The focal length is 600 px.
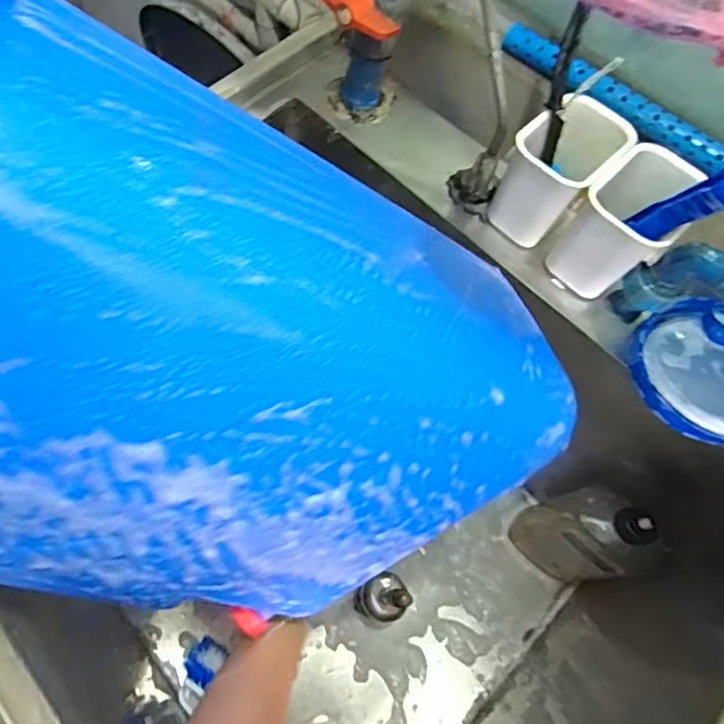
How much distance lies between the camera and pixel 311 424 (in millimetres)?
296

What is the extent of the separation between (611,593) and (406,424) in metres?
0.655

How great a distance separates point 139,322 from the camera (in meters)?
0.228

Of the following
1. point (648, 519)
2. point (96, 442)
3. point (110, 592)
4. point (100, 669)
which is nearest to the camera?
point (96, 442)

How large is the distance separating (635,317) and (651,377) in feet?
0.227

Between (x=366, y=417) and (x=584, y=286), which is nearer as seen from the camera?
(x=366, y=417)

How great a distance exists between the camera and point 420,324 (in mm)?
298

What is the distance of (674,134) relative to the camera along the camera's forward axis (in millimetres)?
553

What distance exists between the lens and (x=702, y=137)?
55.0cm

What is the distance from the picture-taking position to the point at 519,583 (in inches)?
35.97

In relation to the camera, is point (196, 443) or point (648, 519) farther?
point (648, 519)

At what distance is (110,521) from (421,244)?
9.07 inches

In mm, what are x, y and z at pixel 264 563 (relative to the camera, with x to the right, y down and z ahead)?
(-64, 124, 390)

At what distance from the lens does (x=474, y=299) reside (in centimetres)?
35.2

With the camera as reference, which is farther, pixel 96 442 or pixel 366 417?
pixel 366 417

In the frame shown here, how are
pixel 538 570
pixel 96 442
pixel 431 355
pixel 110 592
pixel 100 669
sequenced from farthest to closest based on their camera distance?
1. pixel 538 570
2. pixel 100 669
3. pixel 110 592
4. pixel 431 355
5. pixel 96 442

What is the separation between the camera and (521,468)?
37.6 cm

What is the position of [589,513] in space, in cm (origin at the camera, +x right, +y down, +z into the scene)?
(23.8, 15.7, 71.7)

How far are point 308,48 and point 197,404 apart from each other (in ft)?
1.719

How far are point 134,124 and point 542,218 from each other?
1.383 ft

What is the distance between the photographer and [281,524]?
0.354 meters

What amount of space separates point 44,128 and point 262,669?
428mm

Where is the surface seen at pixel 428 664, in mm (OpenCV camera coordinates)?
(77, 385, 854)
